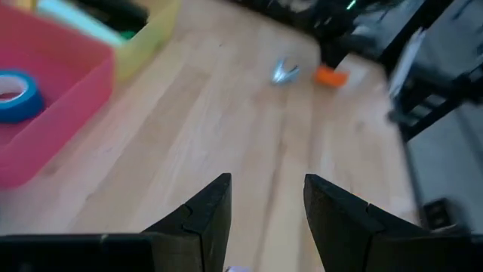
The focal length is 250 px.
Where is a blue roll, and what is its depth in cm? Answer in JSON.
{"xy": [20, 108], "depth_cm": 26.8}
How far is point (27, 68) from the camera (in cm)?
32.3
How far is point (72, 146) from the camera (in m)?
0.279
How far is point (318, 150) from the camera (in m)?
0.385
